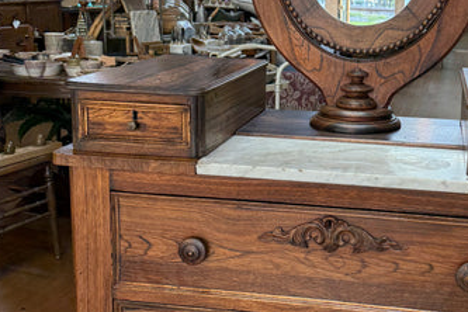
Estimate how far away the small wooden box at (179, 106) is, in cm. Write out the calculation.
Opposite edges: (72, 106), (265, 106)
Actual span ~ 38.5 cm
Span in the image = 265 - 72 = 193 px
Focal length ~ 680 px
Depth = focal length * actual span / span in the image = 680 * 38.5 / 193 = 135.6 cm
